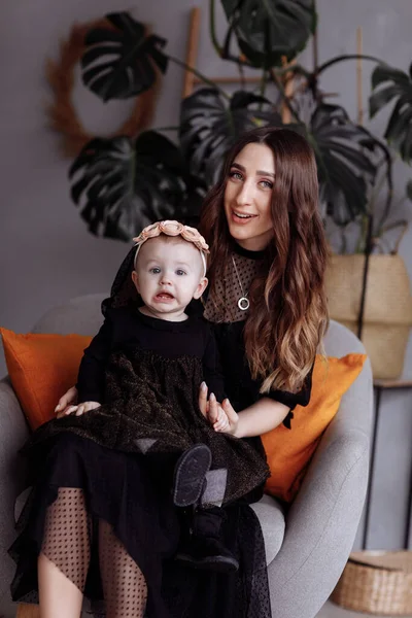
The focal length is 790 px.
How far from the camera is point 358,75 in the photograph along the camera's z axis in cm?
284

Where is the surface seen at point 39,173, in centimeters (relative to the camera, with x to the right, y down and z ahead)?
(-69, -57, 330)

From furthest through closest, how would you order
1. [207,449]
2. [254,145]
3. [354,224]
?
[354,224] > [254,145] > [207,449]

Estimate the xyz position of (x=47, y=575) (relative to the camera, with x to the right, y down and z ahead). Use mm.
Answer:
(-286, 481, 1430)

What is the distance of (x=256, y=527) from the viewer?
5.32ft

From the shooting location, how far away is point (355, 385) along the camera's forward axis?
2.04m

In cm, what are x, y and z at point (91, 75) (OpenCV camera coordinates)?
(-38, -77, 262)

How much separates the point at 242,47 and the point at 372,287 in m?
0.84

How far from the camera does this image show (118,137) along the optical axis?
2.61 metres

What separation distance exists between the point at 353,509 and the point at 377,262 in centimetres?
102

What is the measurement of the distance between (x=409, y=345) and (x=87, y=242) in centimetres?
136

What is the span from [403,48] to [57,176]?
145cm

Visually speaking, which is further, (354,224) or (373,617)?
(354,224)

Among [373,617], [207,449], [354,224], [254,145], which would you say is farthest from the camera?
[354,224]

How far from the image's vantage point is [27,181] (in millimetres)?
3312

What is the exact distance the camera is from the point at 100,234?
3184 millimetres

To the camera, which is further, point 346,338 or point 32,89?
point 32,89

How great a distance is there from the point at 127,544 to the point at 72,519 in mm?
113

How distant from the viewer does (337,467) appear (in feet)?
5.55

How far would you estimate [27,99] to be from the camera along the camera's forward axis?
10.8 feet

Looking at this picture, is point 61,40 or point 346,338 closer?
point 346,338

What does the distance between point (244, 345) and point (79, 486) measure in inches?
22.7

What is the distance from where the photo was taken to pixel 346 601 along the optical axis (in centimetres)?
239
